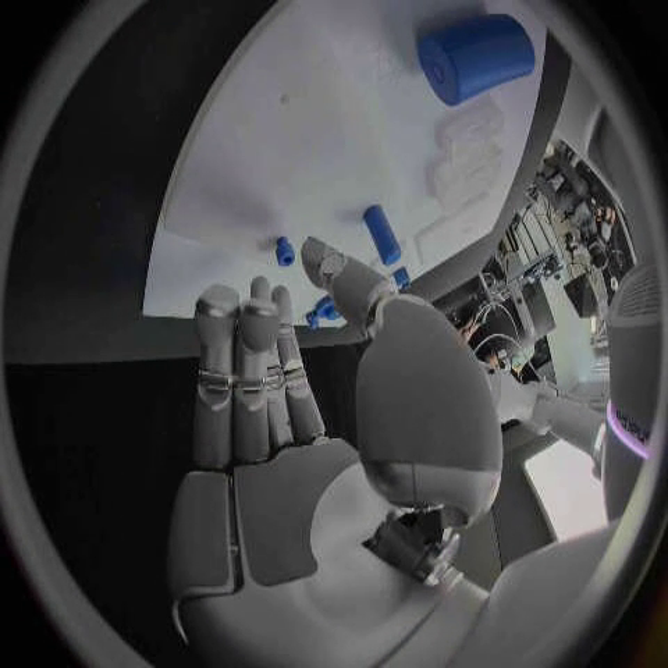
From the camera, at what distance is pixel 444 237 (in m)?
0.231

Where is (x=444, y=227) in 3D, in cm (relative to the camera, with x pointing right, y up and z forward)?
(15.2, 11.1, 20.3)

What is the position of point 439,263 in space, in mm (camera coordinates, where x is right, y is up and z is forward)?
(227, 114, 335)

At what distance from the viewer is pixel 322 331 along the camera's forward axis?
1.521ft

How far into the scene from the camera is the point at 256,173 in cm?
8.5

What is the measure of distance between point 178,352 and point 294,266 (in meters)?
0.230

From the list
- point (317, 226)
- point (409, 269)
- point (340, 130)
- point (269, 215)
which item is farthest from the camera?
point (409, 269)

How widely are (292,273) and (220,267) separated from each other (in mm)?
77

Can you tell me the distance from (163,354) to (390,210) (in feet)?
1.128

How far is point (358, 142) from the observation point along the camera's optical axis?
94 millimetres

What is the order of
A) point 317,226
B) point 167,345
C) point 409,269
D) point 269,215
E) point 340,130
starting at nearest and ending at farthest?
1. point 340,130
2. point 269,215
3. point 317,226
4. point 167,345
5. point 409,269

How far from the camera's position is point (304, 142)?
3.28 inches

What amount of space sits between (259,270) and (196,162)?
0.107m

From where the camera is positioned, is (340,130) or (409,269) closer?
(340,130)

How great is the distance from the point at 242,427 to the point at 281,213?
0.356ft

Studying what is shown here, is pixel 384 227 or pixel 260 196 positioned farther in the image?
pixel 384 227

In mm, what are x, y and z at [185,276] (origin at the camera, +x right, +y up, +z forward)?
(-121, 39, 129)

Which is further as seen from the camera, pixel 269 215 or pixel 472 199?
pixel 472 199

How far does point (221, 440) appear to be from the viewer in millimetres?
73

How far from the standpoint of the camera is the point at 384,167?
0.381ft

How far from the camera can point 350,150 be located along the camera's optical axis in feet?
0.322

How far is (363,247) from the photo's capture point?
0.193 meters

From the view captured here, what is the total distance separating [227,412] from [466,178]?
0.257 metres
